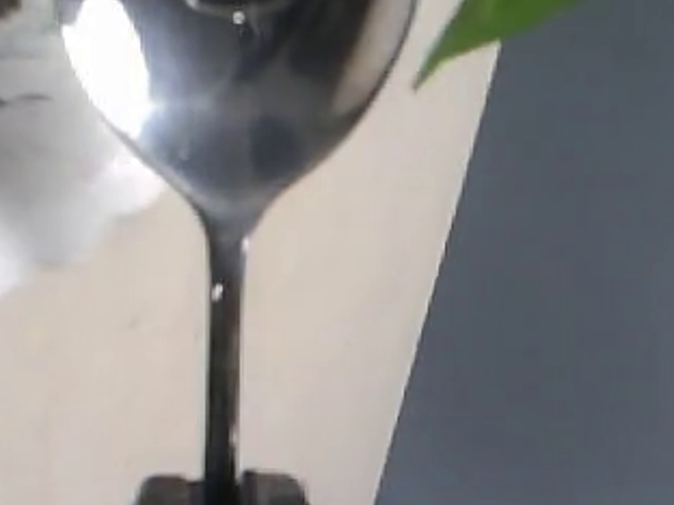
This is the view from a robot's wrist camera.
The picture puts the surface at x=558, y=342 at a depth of 33 inches.
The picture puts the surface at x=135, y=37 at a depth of 4 inches.
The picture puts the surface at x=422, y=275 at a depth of 21 inches.
